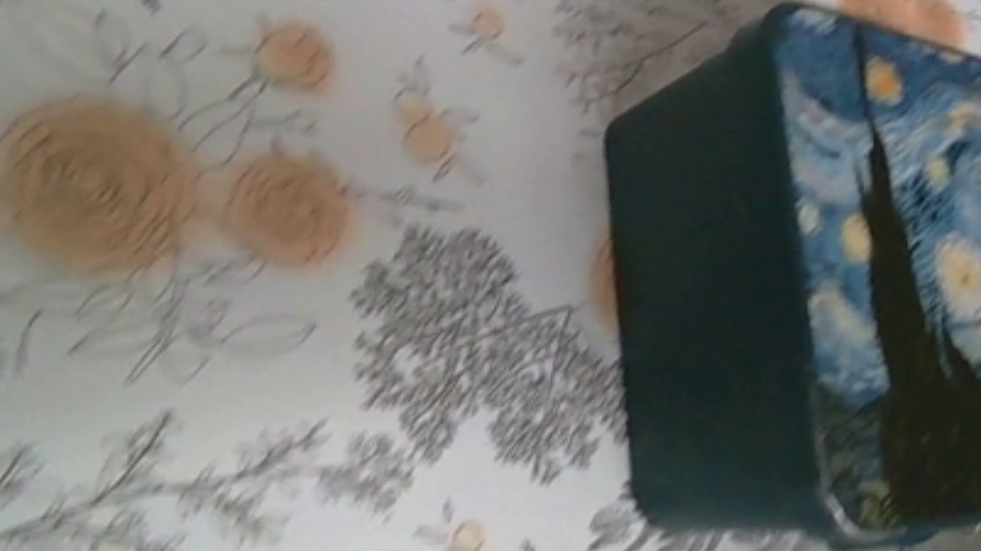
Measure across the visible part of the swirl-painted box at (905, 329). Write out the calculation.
Actual size ≈ 12.7 cm
Opposite edges: (881, 30), (923, 535)
Apparent size = √((923 − 881)² + (535 − 30)²) = 507 px
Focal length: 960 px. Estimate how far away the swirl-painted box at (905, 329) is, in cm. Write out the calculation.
Depth = focal length × actual size / apparent size = 960 × 12.7 / 507 = 24.0 cm
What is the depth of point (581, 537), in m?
0.250
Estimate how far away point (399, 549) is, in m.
0.222
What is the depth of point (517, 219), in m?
0.262
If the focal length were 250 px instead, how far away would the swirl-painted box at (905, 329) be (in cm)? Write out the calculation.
Depth = focal length × actual size / apparent size = 250 × 12.7 / 507 = 6.3 cm
